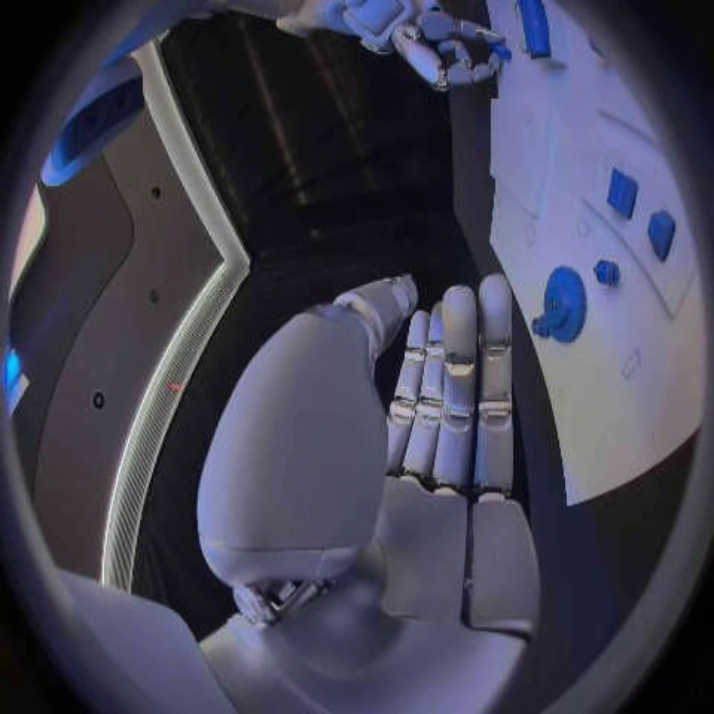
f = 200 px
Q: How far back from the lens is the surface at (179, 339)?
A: 1115 mm
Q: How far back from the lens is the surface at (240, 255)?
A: 1620 mm
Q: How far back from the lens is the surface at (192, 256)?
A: 1260 mm
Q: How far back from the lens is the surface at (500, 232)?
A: 276 mm
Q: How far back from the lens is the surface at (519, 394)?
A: 266 mm
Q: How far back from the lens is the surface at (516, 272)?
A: 242 mm
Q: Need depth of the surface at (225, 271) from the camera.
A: 1496 mm
